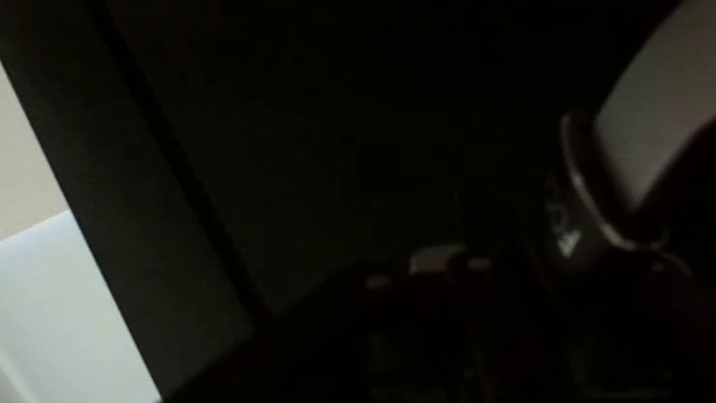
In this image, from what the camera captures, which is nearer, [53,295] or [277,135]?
[277,135]

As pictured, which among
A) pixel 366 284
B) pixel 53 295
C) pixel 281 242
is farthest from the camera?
pixel 53 295

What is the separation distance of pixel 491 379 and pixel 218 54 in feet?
0.697

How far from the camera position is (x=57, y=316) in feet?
10.135

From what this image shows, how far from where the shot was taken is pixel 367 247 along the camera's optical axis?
0.249 metres

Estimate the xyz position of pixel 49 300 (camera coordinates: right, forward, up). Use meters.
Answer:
(-1.279, 3.056, -0.408)

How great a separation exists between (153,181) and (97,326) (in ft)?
10.154

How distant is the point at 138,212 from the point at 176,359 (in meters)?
0.055

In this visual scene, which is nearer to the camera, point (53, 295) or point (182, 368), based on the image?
point (182, 368)

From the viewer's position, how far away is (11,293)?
3.013m

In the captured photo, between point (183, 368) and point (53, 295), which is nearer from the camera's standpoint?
point (183, 368)

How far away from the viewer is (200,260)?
0.259 metres

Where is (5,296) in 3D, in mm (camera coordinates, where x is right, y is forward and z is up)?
(-1437, 3015, -385)

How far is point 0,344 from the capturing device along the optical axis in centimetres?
309.2

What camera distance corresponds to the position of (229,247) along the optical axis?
0.843ft

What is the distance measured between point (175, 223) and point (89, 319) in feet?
10.120

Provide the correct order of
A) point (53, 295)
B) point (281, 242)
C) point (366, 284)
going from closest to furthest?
1. point (366, 284)
2. point (281, 242)
3. point (53, 295)

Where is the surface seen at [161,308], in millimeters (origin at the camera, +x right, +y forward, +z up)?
(-70, 260, -38)

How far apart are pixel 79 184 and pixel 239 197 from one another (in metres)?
0.064

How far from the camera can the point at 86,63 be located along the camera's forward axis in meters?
0.282

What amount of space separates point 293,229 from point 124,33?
0.107m

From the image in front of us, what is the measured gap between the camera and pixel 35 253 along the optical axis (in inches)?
116.80

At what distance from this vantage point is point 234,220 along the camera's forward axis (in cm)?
25.8
